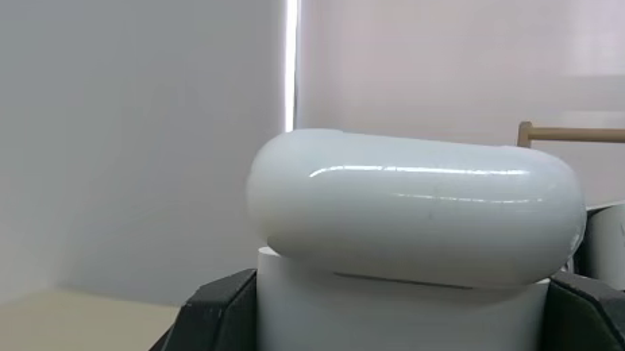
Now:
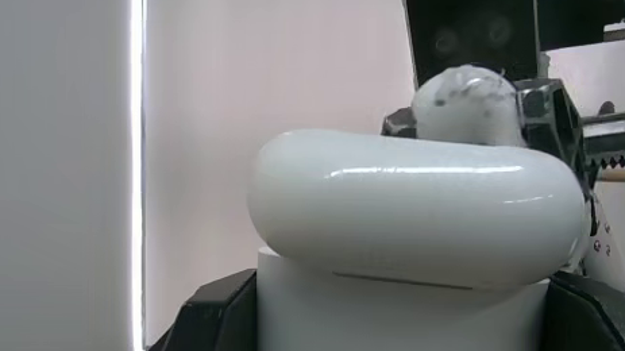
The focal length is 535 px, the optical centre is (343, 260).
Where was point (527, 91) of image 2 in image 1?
moved
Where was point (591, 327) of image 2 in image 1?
on the gripper
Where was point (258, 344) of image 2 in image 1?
on the gripper
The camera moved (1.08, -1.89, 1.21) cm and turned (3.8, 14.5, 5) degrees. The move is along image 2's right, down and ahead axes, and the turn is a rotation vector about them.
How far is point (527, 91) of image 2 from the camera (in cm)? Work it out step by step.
Match in image 1: it moved, so can't triangulate
Depth by eye ≈ 12.9 cm
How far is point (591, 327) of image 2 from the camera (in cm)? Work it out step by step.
Match in image 1: it moves with the camera, so can't triangulate
Depth by eye ≈ 7.7 cm
